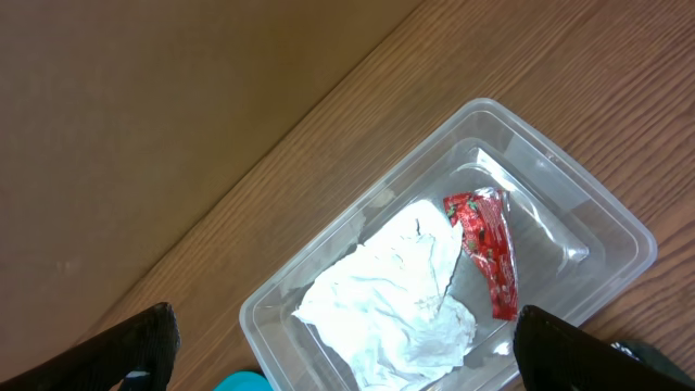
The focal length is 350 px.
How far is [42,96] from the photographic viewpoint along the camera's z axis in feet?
0.870

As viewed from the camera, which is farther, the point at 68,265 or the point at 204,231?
the point at 204,231

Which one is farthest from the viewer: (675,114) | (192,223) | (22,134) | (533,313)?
(192,223)

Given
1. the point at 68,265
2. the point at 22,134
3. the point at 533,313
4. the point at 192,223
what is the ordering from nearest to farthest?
the point at 533,313
the point at 22,134
the point at 68,265
the point at 192,223

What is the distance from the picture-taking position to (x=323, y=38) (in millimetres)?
406

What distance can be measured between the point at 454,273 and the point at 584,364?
32.6 cm

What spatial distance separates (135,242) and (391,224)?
1.087 ft

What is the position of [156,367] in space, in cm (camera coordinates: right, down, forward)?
(-4.6, 4.3, 8.5)

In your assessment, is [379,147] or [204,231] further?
[204,231]

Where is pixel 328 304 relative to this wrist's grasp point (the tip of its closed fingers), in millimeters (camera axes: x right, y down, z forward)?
(-19, 93, 311)

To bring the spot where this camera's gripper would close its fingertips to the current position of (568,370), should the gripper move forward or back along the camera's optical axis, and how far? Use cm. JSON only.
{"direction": "back", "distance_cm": 2.2}

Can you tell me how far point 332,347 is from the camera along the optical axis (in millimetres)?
398

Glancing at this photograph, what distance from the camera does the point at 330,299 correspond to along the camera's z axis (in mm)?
406

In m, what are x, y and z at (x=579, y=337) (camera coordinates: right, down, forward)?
(0.049, 0.030, 0.073)

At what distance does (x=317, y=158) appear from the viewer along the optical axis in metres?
0.472

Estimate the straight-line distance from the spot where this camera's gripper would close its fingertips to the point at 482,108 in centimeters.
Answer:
27.7

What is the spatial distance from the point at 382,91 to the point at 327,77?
0.075 metres

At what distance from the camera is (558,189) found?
31.6cm

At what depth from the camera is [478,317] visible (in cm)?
36.7

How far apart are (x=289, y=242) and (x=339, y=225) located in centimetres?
14.6

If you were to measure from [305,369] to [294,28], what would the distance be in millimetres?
383

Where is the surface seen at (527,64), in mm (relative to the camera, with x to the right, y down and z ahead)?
(214, -151, 410)

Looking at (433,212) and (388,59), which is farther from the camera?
(388,59)

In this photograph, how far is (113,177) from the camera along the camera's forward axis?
360mm

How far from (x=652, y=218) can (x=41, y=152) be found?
0.561 metres

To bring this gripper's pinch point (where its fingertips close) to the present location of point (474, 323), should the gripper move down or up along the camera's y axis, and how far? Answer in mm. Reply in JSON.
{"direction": "down", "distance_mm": 96}

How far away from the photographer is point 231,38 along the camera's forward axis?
1.087 ft
